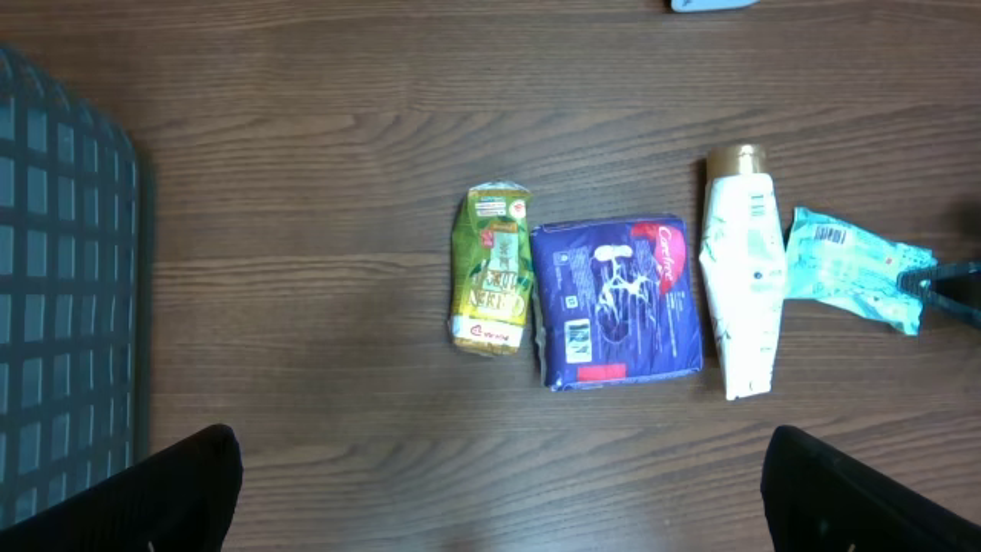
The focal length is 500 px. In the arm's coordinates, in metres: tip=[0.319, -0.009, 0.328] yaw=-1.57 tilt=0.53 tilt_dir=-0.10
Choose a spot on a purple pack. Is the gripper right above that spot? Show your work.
Purple pack: at (618, 336)
Going straight down, the gripper lands at: (466, 346)
Gap right in the image ~ 0.113 m
Gap up in the image ~ 0.011 m
Image right, in the arm's axes = (cos(yaw), sin(yaw)) = (cos(-1.57), sin(-1.57)) = (0.001, -1.000)
Image up, in the arm's axes = (-sin(yaw), cos(yaw)) = (1.000, 0.001)
Move = gap right * image right + gap up * image up = 0.113 * (0.001, -1.000) + 0.011 * (1.000, 0.001) = (0.011, -0.113) m
Goal = tip + move = (0.319, -0.009) + (0.011, -0.113) = (0.330, -0.122) m
Distance to move = sqrt(0.011**2 + (-0.113)**2) = 0.114 m
Lined up (within 0.02 m)? 0.114 >= 0.02, so no
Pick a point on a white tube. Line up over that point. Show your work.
White tube: at (741, 258)
Going straight down, the gripper lands at: (466, 346)
Gap right in the image ~ 0.226 m
Gap up in the image ~ 0.075 m
Image right, in the arm's axes = (cos(yaw), sin(yaw)) = (cos(-1.57), sin(-1.57)) = (0.001, -1.000)
Image up, in the arm's axes = (-sin(yaw), cos(yaw)) = (1.000, 0.001)
Move = gap right * image right + gap up * image up = 0.226 * (0.001, -1.000) + 0.075 * (1.000, 0.001) = (0.075, -0.226) m
Goal = tip + move = (0.319, -0.009) + (0.075, -0.226) = (0.394, -0.235) m
Distance to move = sqrt(0.075**2 + (-0.226)**2) = 0.238 m
Lined up before moving (within 0.02 m)? 0.238 >= 0.02, so no
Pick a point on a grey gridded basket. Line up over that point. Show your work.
Grey gridded basket: at (72, 183)
Going straight down, the gripper lands at: (466, 346)
Gap right in the image ~ -0.250 m
Gap up in the image ~ 0.104 m
Image right, in the arm's axes = (cos(yaw), sin(yaw)) = (cos(-1.57), sin(-1.57)) = (0.001, -1.000)
Image up, in the arm's axes = (-sin(yaw), cos(yaw)) = (1.000, 0.001)
Move = gap right * image right + gap up * image up = -0.250 * (0.001, -1.000) + 0.104 * (1.000, 0.001) = (0.104, 0.250) m
Goal = tip + move = (0.319, -0.009) + (0.104, 0.250) = (0.423, 0.241) m
Distance to move = sqrt(0.104**2 + 0.250**2) = 0.271 m
Lined up before moving (within 0.02 m)? 0.271 >= 0.02, so no
